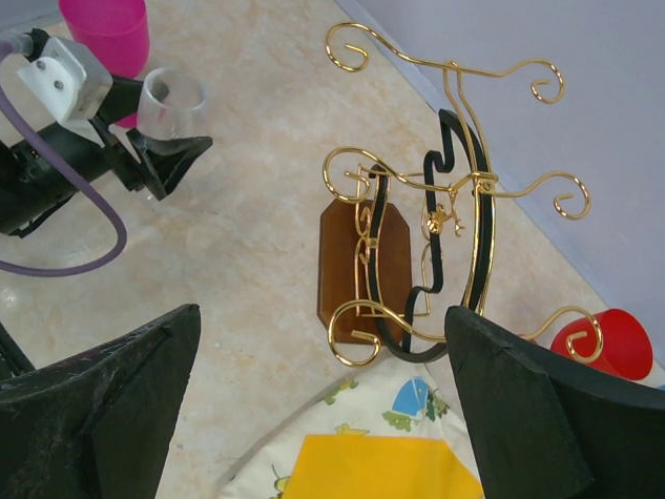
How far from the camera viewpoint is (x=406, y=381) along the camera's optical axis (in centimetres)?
50.8

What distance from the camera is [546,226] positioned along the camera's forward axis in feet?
2.348

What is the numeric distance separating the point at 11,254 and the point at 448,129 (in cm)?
50.5

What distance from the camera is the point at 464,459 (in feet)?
1.584

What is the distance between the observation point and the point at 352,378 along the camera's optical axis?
51.8 cm

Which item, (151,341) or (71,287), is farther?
(71,287)

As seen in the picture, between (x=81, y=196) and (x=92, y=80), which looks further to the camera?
(x=81, y=196)

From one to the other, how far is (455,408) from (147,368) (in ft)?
1.767

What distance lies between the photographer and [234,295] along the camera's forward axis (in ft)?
1.740

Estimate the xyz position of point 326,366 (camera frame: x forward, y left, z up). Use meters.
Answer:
(0.533, 0.008, -0.151)

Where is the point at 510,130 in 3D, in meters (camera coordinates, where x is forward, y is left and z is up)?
(0.686, -0.297, 0.198)

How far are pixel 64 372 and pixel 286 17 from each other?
0.763 meters

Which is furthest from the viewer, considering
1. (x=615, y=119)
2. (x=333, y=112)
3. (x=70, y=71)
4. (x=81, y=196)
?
(x=333, y=112)

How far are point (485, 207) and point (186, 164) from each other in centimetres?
30.0

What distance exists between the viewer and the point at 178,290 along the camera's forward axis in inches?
20.18

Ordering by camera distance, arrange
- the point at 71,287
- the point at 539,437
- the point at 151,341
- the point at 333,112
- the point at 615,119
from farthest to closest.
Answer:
1. the point at 333,112
2. the point at 615,119
3. the point at 71,287
4. the point at 151,341
5. the point at 539,437

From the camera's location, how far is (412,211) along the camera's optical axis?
65.2 cm

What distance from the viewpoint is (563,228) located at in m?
0.708

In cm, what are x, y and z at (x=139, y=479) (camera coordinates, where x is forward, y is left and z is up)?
(10.1, 4.8, -5.8)

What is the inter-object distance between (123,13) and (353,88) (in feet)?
1.190

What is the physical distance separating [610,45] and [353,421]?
0.568 meters

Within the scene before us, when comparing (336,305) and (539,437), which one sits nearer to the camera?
(539,437)

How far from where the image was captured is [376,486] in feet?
1.512
